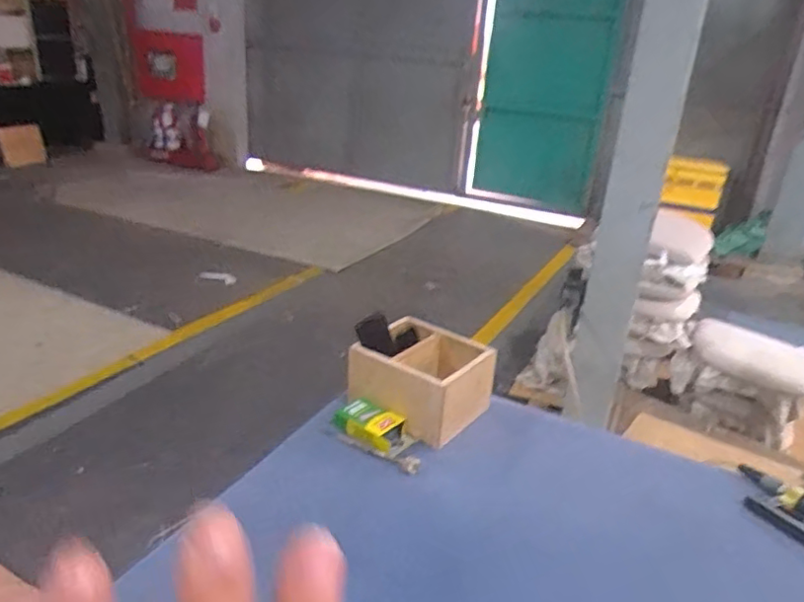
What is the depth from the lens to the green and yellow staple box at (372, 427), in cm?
110.4
